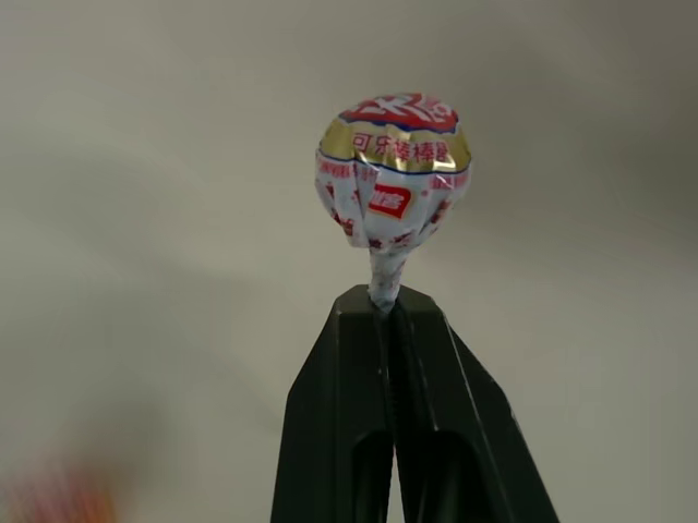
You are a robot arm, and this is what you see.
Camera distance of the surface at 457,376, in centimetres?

About 7 cm

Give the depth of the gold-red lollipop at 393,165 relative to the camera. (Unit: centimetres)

About 7 cm

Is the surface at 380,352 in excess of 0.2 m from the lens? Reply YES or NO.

NO

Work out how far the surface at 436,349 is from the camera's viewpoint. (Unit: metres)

About 0.07 m

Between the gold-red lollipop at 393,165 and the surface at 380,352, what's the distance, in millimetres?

About 31 mm

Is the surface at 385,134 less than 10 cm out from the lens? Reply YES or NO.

YES

